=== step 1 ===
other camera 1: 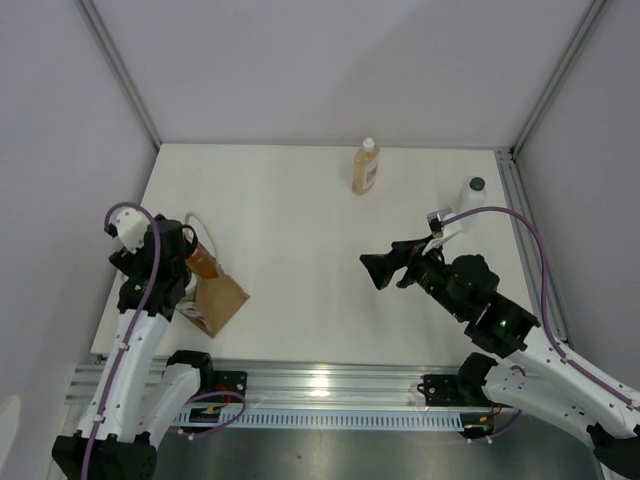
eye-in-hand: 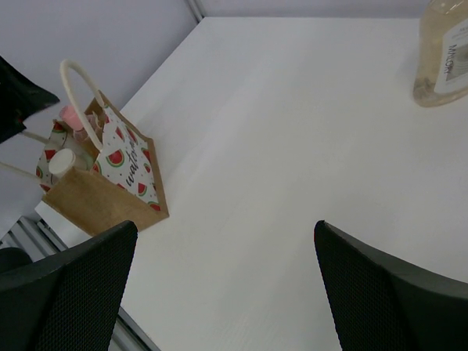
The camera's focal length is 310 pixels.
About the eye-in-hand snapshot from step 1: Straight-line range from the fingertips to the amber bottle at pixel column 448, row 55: 40.3 cm.
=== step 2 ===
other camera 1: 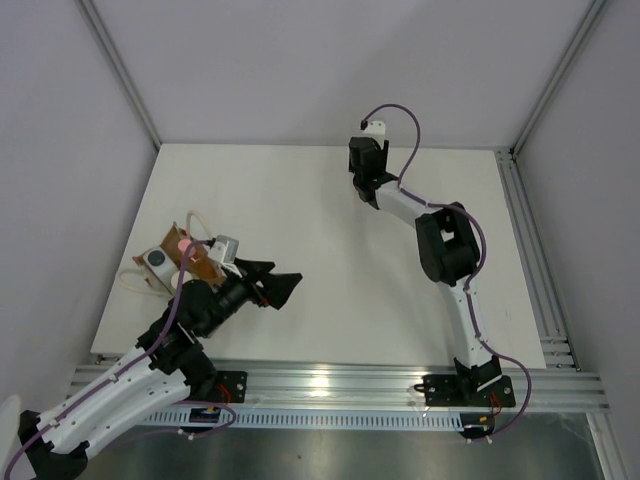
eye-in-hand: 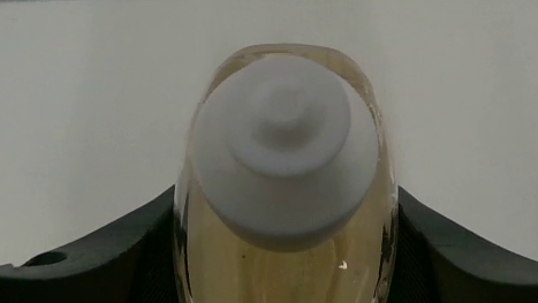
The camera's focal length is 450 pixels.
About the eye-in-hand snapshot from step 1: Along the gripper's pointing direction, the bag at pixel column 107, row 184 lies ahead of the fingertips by 21.3 cm.
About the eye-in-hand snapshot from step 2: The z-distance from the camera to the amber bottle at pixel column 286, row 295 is 9.9 cm.
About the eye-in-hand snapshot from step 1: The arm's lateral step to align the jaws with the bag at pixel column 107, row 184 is 17.9 cm left.
